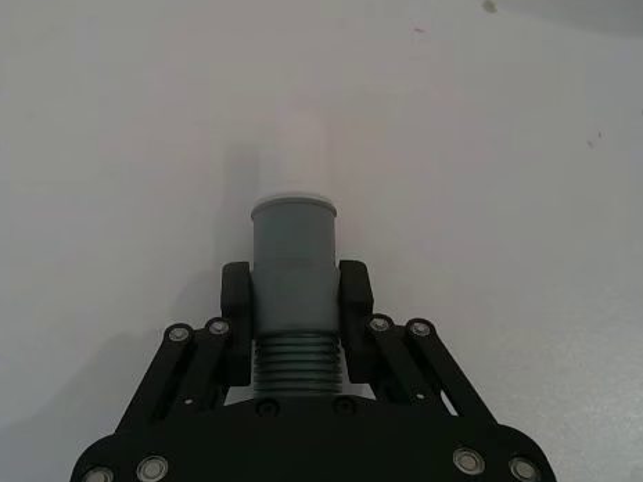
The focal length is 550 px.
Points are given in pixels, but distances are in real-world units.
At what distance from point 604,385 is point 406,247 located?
7.8 cm

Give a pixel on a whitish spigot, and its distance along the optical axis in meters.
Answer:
[302, 153], 0.177 meters

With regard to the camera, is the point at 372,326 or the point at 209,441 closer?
the point at 209,441

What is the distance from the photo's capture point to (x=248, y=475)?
0.100 meters

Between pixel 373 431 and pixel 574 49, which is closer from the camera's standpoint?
pixel 373 431

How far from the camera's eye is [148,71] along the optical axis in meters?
0.227

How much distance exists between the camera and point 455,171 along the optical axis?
21.6 centimetres

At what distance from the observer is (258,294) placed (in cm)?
16.3

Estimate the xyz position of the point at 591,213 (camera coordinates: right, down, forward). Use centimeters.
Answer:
(10.0, -1.0, 21.1)

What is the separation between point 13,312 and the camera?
7.60 inches

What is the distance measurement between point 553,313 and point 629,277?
0.104 feet

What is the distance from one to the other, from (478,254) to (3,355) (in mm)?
175

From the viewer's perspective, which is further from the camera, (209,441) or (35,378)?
(35,378)

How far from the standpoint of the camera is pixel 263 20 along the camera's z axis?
0.240 meters

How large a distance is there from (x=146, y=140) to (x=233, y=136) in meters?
0.036

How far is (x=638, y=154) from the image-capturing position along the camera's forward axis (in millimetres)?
221

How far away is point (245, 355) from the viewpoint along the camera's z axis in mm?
151

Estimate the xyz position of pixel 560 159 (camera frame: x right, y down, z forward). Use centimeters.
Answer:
(9.3, -3.2, 21.9)
